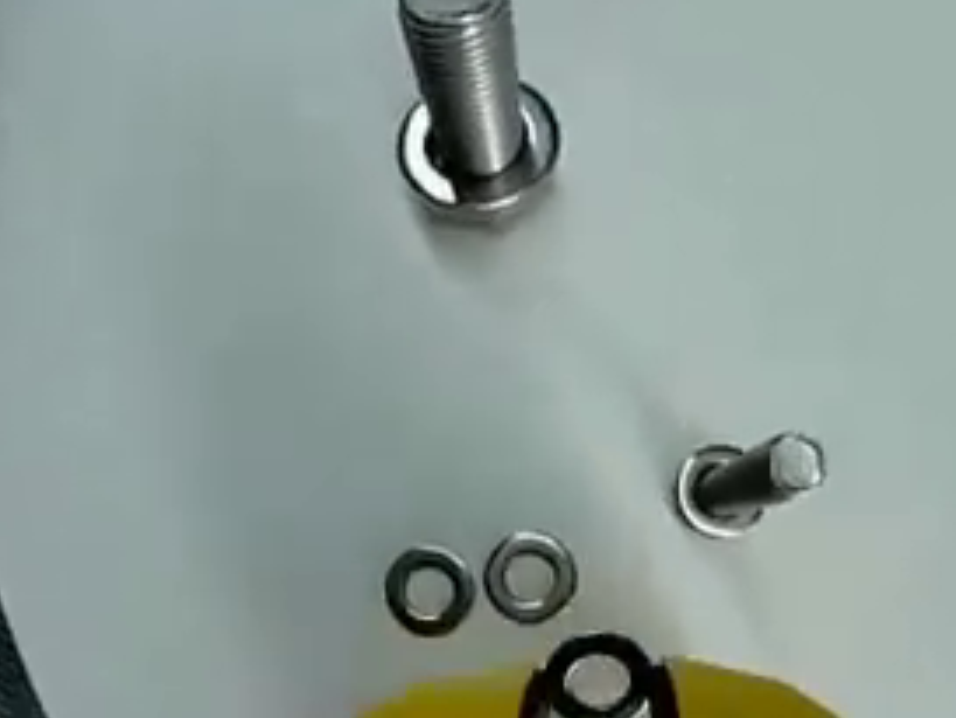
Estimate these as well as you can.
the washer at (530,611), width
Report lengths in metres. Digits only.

0.020

